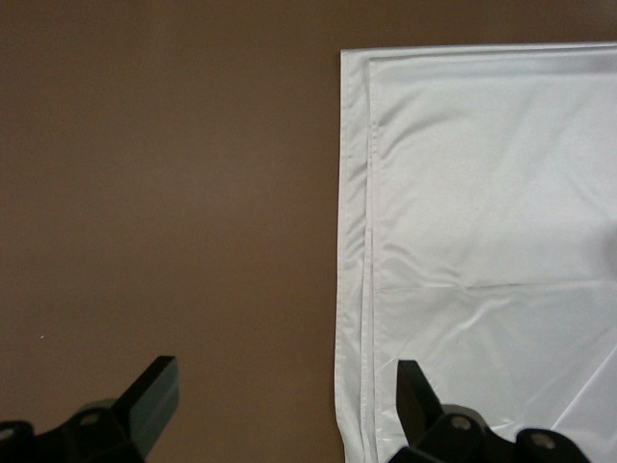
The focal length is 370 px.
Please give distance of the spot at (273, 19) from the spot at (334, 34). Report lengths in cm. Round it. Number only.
10

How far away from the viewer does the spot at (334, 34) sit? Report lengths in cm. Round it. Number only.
57

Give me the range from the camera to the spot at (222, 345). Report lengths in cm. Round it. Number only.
63

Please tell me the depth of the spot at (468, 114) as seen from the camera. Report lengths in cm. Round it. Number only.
57

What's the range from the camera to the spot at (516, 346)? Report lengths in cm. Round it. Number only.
59

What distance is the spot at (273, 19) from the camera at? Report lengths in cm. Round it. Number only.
58

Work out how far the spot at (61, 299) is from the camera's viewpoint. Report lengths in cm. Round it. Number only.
64

